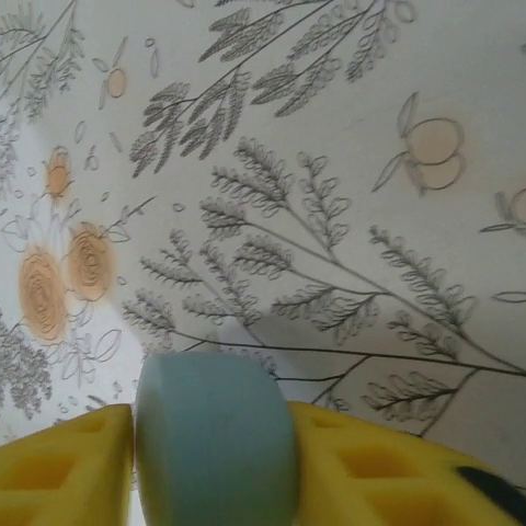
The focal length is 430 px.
Give the lateral move that would center the gripper on the light blue pebble-shaped charging case at <216, 433>. In mm, please. A rough figure will do.
Answer: right 1 mm
